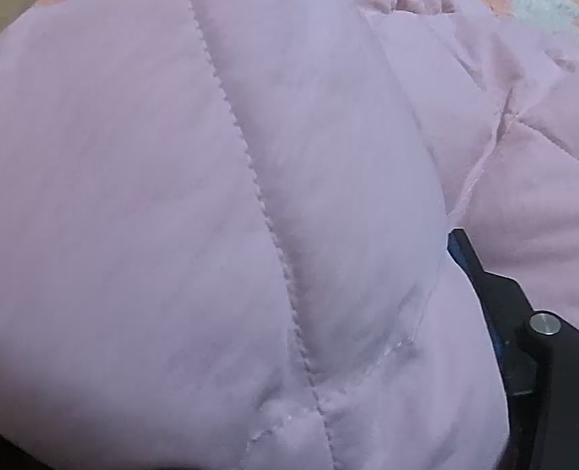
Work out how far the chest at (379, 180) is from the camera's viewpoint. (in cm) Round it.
I'd need a view that shows the chest, and this one doesn't.

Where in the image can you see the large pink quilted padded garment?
(325, 119)

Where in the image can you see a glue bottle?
I'd need a view that shows the glue bottle, and this one doesn't.

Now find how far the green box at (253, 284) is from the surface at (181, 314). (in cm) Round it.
I can't spot any green box.

